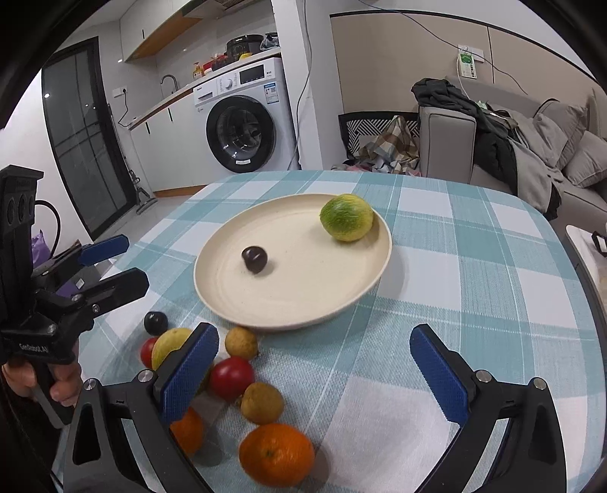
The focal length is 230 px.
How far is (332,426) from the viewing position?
4.57 inches

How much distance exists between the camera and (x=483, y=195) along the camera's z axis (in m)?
0.290

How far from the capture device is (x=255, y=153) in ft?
3.671

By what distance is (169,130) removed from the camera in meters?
1.220

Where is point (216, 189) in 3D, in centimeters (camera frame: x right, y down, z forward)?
(-20.9, -15.6, 44.8)

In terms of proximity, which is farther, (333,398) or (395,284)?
(395,284)

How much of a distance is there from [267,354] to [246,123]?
140.4cm

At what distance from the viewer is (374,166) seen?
1.318 metres

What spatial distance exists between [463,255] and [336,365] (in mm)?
170

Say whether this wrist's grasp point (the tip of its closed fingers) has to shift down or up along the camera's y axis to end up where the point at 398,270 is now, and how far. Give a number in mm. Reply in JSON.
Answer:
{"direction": "up", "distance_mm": 29}

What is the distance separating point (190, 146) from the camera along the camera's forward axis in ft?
4.154

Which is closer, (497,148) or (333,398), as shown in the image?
(333,398)

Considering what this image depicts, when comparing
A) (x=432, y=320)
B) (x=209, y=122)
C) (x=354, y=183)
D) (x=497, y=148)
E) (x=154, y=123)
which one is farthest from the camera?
(x=154, y=123)

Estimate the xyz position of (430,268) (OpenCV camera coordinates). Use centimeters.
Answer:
(11.0, 0.5, 20.1)

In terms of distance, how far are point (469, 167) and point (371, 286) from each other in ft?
2.719

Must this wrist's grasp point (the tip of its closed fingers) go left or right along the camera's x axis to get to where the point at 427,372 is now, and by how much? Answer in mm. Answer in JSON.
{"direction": "right", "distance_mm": 46}

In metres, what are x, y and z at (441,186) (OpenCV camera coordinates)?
(0.208, -0.125, 0.325)

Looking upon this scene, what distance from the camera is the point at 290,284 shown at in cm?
21.0

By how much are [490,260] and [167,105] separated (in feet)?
6.075

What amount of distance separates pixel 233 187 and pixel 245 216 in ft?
0.624

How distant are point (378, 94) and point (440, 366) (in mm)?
1570

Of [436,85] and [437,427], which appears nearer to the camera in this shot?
[437,427]

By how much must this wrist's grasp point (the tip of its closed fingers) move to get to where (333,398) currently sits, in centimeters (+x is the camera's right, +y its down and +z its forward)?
(1.1, 5.1, 0.1)

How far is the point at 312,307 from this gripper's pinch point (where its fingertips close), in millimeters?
57

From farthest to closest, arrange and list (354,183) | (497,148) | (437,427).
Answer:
(497,148) → (354,183) → (437,427)

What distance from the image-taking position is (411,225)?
254 mm

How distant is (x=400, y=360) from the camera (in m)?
0.143
